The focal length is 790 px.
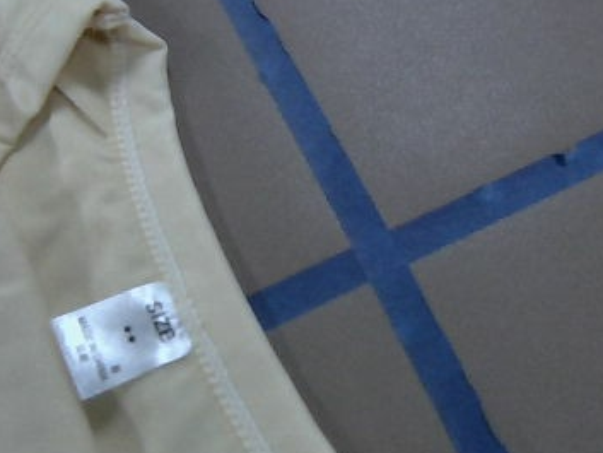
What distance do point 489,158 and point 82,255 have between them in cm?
10.4

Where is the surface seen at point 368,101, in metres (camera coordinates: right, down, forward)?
(0.018, -0.033, 0.208)

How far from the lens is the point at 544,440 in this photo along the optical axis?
167mm

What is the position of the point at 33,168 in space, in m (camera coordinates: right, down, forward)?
(-0.070, -0.015, 0.215)

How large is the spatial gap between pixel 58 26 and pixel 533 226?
0.134 meters

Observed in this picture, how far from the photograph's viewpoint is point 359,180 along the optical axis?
0.653 ft

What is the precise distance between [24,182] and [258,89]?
6.5 cm

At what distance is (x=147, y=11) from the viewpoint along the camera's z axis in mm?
231

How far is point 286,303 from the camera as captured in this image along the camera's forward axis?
0.189 meters

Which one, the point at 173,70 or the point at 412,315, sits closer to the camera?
the point at 412,315

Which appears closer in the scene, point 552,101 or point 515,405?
point 515,405

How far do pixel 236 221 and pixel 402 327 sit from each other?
5.0 centimetres

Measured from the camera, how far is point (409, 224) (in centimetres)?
19.2

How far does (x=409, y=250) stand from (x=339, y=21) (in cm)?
7.2

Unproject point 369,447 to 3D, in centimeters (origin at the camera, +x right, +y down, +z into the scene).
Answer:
(1.5, 4.8, 17.3)

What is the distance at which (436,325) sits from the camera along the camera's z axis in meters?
0.181

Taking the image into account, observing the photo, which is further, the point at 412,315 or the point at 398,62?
the point at 398,62

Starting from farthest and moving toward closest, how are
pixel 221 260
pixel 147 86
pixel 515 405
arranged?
pixel 147 86 → pixel 221 260 → pixel 515 405

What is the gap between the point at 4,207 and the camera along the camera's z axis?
8.12 inches

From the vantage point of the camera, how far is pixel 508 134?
0.649 ft

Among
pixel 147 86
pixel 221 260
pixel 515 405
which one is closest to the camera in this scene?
pixel 515 405

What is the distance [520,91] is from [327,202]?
0.194 feet

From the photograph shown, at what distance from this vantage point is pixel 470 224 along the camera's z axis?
190mm
